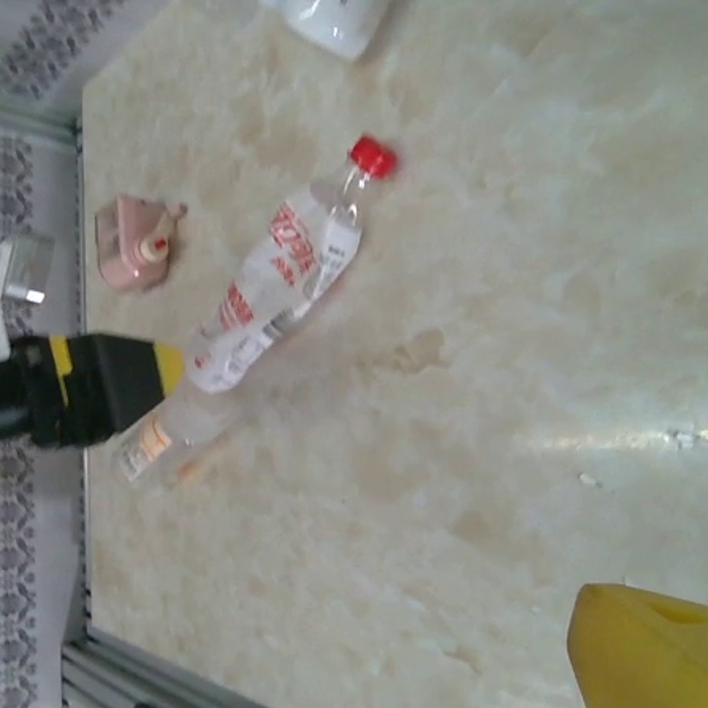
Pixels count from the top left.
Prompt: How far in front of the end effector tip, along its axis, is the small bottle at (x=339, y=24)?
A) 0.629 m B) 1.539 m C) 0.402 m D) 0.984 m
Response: C

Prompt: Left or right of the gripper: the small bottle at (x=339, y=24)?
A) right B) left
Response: A

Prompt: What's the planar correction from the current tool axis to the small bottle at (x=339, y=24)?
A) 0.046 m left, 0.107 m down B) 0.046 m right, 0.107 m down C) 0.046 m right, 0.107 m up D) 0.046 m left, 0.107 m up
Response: C

